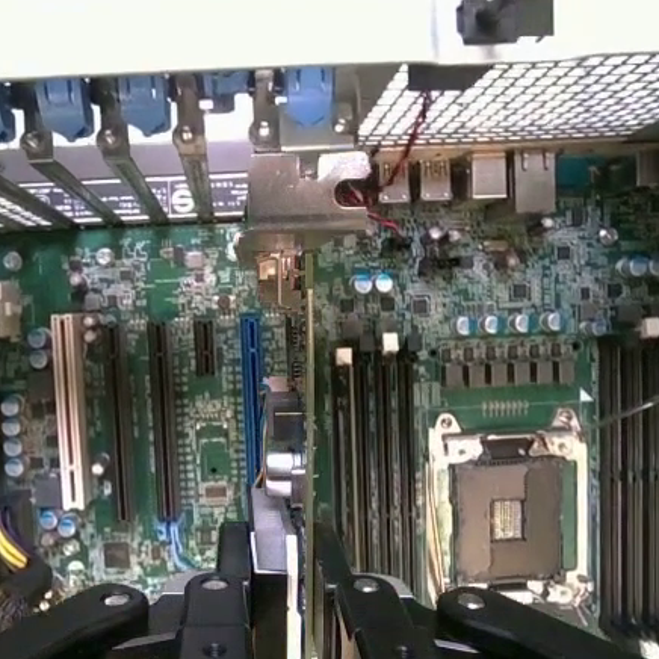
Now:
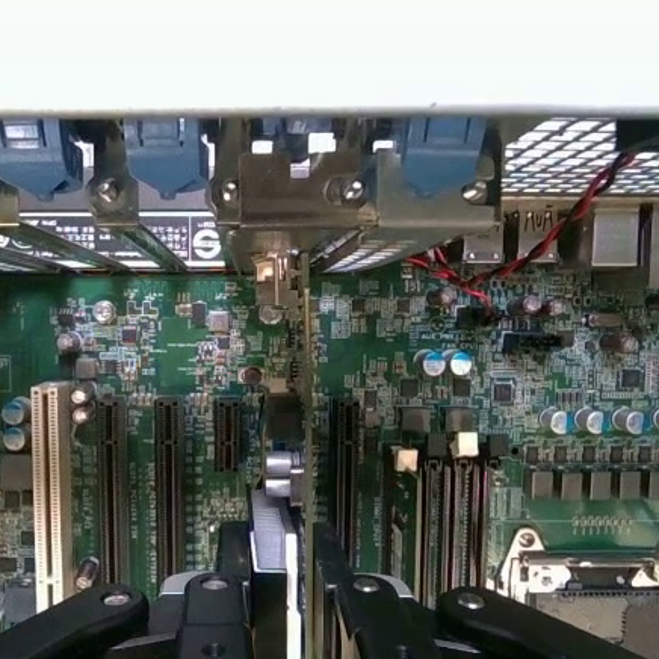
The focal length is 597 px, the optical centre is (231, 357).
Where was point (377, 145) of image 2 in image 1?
[277, 101]
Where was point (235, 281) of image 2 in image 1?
[206, 228]
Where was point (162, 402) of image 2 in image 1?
[153, 323]
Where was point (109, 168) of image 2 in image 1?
[110, 122]
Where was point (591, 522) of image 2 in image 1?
[496, 406]
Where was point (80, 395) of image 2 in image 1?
[89, 320]
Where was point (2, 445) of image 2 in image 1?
[28, 366]
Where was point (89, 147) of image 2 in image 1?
[97, 109]
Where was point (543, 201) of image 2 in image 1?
[432, 150]
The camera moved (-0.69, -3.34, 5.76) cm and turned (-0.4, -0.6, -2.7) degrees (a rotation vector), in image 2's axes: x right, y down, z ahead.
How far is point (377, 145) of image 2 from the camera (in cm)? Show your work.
Match in image 1: (277, 101)
Lens distortion: small
With the camera's turn undone = (277, 101) rotated by (0.4, 0.6, 2.7) degrees = (296, 98)
Parallax in x = 296 - 377 = -81 px
Pixels from centre = 296 - 231 = 65 px
Depth = (focal length * move right - pixels from centre * move ahead) / parallax = (597 * (-0.69) - 65 * 5.76) / (-81) = (-411.93 - 374.4) / (-81) = -786.33 / (-81) = 9.7 cm
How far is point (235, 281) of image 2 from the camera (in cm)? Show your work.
Match in image 1: (206, 228)
Lens distortion: small
With the camera's turn undone = (206, 228) rotated by (0.4, 0.6, 2.7) degrees = (218, 223)
Parallax in y = 223 - 281 = -58 px
Pixels from centre = 223 - 357 = -134 px
Depth = (focal length * move down - pixels from centre * move ahead) / parallax = (597 * (-3.34) - (-134) * 5.76) / (-58) = (-1993.98 - (-771.84)) / (-58) = -1222.14 / (-58) = 21.1 cm
